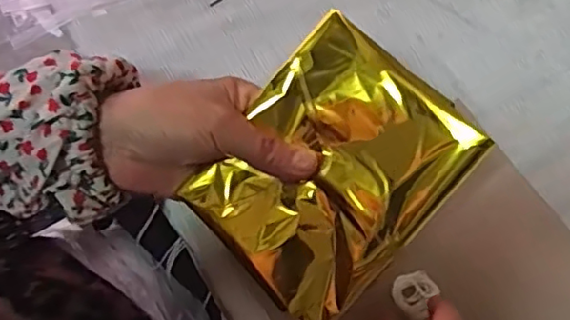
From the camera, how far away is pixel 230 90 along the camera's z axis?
328 mm

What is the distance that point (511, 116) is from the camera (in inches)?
16.09

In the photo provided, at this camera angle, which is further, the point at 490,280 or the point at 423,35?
the point at 423,35

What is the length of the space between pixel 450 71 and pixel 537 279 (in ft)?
0.503

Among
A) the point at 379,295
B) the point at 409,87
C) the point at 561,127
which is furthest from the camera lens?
the point at 561,127

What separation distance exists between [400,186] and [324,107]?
5.8 cm

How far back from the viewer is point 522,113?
40.9 centimetres

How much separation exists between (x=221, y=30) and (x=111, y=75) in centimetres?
11.8

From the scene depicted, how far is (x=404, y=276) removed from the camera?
36.3 cm

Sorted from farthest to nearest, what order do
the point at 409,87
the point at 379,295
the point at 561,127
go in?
the point at 561,127
the point at 379,295
the point at 409,87

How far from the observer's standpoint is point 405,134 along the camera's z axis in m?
0.298

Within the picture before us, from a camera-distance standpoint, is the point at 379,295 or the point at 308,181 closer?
the point at 308,181

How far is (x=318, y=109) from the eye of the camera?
0.313 meters

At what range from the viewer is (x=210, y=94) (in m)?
0.319

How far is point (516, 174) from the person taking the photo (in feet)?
1.287

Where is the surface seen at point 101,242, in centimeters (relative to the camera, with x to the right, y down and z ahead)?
(-16.9, 7.6, 54.8)

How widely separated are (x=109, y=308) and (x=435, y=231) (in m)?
0.272

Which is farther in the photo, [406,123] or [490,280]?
[490,280]

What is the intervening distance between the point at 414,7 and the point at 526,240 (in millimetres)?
182

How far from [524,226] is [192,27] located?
0.262m

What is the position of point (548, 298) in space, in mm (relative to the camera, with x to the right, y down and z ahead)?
(169, 89, 373)

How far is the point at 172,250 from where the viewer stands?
0.511 meters

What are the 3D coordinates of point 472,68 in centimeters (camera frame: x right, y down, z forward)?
(13.4, -6.6, 42.0)
